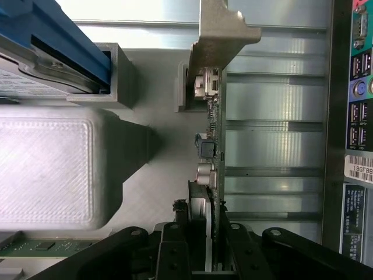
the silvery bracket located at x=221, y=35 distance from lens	0.07m
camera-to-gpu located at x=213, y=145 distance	0.13m
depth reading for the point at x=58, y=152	0.05m
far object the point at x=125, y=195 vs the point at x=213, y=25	The point at x=125, y=195
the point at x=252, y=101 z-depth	0.20m
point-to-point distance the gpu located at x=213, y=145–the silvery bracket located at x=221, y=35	0.07m
